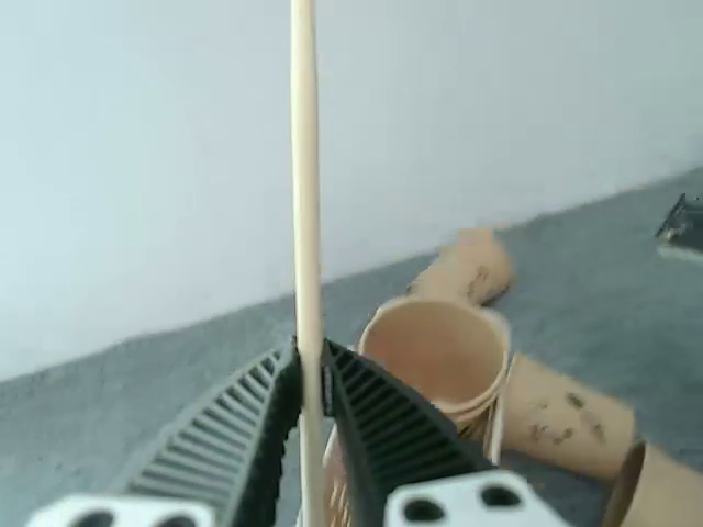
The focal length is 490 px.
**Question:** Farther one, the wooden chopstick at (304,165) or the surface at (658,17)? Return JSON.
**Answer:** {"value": "surface at (658,17)"}

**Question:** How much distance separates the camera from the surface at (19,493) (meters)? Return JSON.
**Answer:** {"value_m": 0.404}

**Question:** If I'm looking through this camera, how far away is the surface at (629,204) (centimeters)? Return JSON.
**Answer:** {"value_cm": 60.8}

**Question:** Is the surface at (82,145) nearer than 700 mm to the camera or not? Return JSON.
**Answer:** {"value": true}

